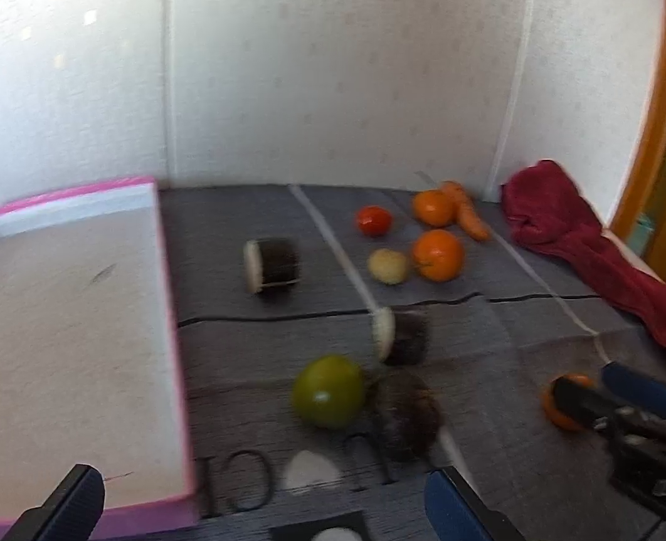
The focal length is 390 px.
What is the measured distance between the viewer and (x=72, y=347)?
0.576 ft

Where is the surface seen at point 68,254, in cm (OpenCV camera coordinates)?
(-20.3, -2.2, 24.9)

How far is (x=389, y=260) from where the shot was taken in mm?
269

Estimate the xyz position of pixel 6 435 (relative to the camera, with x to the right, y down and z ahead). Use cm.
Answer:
(-15.4, 7.2, 12.1)

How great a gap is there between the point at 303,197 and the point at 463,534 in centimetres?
34.4

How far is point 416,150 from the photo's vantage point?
433 mm

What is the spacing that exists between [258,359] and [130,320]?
0.082m

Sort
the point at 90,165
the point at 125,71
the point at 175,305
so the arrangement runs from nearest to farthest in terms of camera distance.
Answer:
the point at 175,305 → the point at 125,71 → the point at 90,165

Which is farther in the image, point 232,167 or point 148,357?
point 232,167

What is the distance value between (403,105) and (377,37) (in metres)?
0.082

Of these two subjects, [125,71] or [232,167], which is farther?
[232,167]

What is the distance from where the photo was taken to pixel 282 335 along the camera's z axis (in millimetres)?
215

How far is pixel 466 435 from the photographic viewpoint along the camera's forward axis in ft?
0.583

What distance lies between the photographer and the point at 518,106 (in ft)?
1.428

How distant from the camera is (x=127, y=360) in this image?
0.580ft

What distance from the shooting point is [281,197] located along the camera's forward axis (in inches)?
14.83

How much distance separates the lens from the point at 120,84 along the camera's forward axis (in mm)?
289

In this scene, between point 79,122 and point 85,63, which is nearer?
point 85,63

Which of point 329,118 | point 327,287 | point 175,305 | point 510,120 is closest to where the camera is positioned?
point 175,305

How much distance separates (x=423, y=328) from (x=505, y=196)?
0.343 meters

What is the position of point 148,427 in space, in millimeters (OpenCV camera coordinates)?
(-82, 69, 147)

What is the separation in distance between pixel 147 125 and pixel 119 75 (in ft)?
0.195

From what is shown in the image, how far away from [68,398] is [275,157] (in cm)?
30.7
